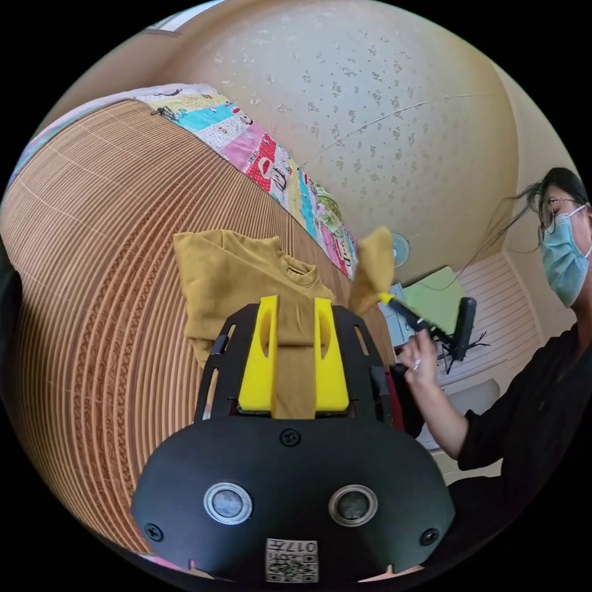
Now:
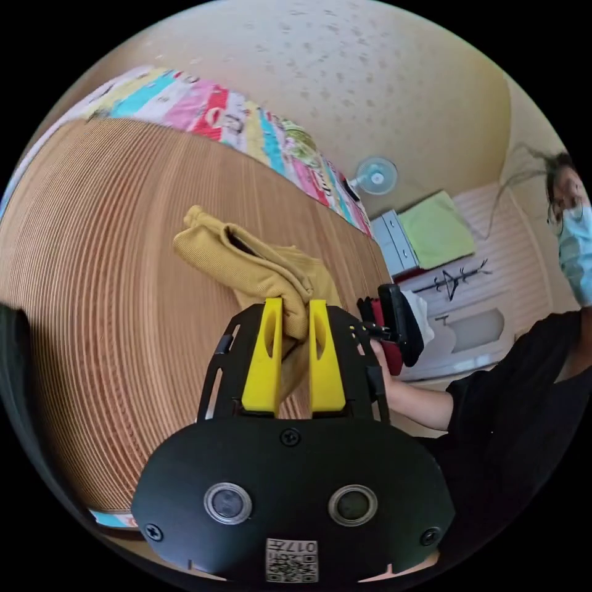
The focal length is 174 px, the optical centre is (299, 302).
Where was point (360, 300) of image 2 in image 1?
hidden
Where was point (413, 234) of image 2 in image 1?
[416, 308]
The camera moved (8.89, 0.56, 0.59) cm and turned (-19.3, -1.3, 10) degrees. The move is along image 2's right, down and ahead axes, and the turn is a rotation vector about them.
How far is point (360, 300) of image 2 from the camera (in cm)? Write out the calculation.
Match in image 1: hidden, so can't triangulate
Depth ≈ 77.9 cm
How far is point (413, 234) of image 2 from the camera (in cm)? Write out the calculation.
Match in image 1: (416, 308)
Lens distortion: too large to triangulate
Depth ≈ 214.3 cm
